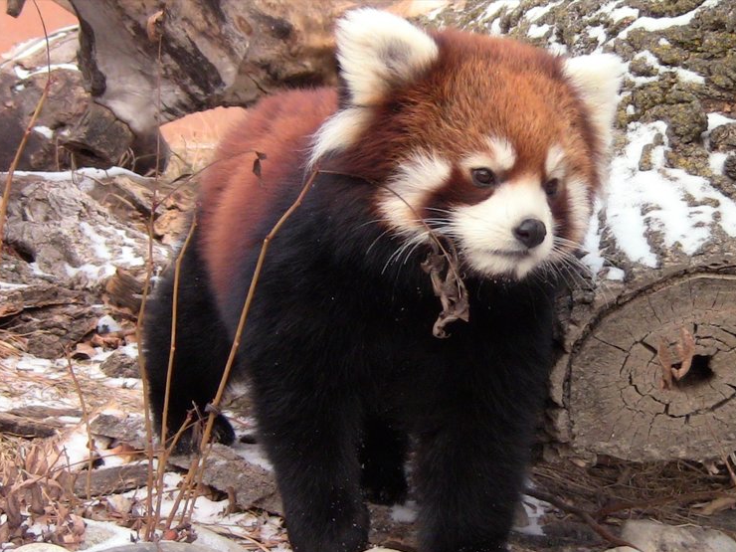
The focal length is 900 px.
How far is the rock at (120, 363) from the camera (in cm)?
402.0
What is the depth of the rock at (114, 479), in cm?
295.5
